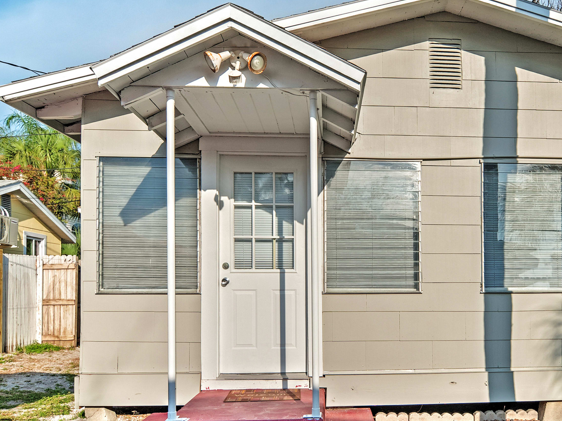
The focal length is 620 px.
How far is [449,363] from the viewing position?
211 inches

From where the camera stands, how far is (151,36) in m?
4.17

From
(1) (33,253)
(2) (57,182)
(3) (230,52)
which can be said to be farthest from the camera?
(2) (57,182)

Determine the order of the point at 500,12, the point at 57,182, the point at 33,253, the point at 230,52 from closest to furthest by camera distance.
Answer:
the point at 230,52 → the point at 500,12 → the point at 33,253 → the point at 57,182

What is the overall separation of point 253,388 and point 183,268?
116cm

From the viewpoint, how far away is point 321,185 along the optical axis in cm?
544

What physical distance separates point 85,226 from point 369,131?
8.49 ft

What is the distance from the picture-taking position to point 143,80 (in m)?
4.28

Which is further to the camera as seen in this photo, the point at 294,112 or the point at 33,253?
the point at 33,253

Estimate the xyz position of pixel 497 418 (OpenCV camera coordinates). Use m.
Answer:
(1.93, 1.85, 5.44)

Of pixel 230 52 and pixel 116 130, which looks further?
pixel 116 130

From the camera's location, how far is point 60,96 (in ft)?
18.1

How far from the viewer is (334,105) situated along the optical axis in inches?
178

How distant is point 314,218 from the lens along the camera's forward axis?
449 centimetres

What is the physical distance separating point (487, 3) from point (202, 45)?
2.55 m

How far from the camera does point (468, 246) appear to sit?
212 inches

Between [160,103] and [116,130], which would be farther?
[116,130]

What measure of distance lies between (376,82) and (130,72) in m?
2.25

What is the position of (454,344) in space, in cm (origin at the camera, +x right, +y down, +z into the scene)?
(153, 118, 537)

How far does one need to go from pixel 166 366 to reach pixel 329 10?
3.31 meters

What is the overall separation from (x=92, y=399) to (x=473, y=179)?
379 centimetres

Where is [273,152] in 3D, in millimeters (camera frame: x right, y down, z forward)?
(-60, -502, 5353)

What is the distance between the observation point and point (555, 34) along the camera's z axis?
5217mm
